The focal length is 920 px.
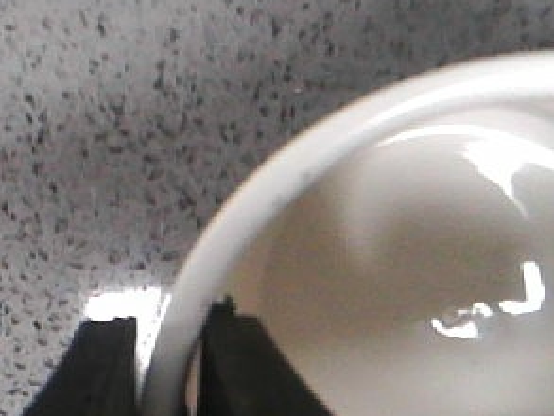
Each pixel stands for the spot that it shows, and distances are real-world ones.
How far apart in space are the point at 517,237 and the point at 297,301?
0.043 metres

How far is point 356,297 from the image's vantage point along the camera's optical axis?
7.41 inches

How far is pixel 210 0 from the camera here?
190 millimetres

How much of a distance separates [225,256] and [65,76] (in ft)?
0.321

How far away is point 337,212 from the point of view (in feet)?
0.606

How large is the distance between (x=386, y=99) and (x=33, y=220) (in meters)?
0.109

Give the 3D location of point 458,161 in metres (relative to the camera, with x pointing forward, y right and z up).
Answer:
(0.182, 0.034, 0.009)

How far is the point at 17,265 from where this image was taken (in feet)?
0.648

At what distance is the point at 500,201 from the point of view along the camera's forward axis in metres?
0.183

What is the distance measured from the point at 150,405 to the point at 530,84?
0.059m

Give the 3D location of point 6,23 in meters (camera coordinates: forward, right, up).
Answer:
(0.192, -0.058, 0.039)

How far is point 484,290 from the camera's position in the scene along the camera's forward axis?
187mm

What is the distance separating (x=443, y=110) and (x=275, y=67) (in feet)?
0.267

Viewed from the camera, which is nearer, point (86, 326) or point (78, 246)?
point (86, 326)

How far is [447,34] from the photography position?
0.189 m

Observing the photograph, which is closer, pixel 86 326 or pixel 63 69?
pixel 86 326

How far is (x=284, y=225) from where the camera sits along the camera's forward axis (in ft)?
0.610

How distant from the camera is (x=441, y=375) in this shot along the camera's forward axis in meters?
0.188

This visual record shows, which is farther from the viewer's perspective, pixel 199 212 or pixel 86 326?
pixel 199 212

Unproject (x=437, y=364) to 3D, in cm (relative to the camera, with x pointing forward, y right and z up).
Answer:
(18.8, 3.1, -3.0)

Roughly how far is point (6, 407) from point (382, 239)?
0.089 metres
